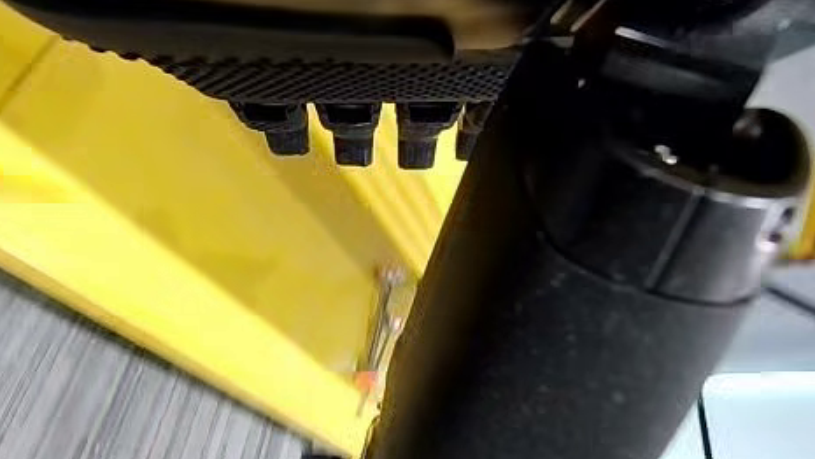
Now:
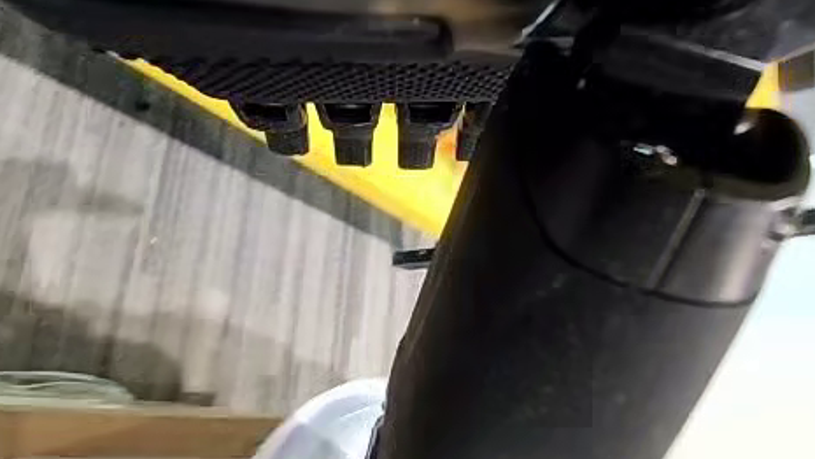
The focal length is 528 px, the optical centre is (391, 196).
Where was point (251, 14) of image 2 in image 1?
on the gripper
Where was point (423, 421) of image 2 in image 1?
on the gripper
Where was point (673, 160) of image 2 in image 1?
on the gripper
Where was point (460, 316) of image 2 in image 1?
on the gripper
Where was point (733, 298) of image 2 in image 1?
on the gripper
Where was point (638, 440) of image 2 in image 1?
on the gripper
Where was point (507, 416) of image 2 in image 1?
on the gripper
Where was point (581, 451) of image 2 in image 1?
on the gripper
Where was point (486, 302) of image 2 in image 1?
on the gripper
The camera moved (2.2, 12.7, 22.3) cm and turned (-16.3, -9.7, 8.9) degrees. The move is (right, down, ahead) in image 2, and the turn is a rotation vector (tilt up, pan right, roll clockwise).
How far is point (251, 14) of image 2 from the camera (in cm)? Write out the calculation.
Match in image 1: it moves with the camera, so can't triangulate
Depth by eye ≈ 5.5 cm
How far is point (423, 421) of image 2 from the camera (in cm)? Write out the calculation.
Match in image 1: it moves with the camera, so can't triangulate
Depth by eye ≈ 6.9 cm
